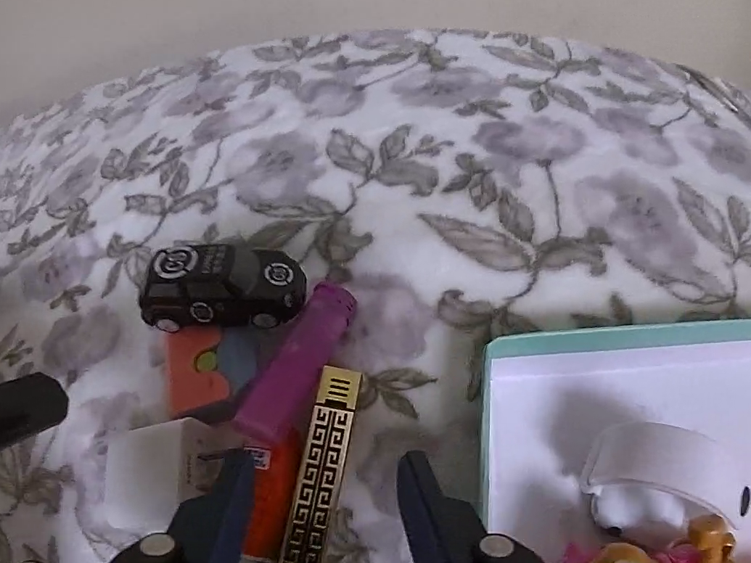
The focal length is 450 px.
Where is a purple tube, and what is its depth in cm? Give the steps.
Location: (283, 388)
Endpoints: (278, 351), (318, 377)
Size in pixels = sqrt((318 - 278)^2 + (377 - 351)^2) = 48 px
Physical size ≈ 1.8 cm
Depth = focal length * physical size / size in pixels = 450 * 1.8 / 48 = 16.9 cm
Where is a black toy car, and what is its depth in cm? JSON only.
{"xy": [226, 286], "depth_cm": 17.4}
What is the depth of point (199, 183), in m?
0.274
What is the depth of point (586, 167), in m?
0.204
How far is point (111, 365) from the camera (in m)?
0.222
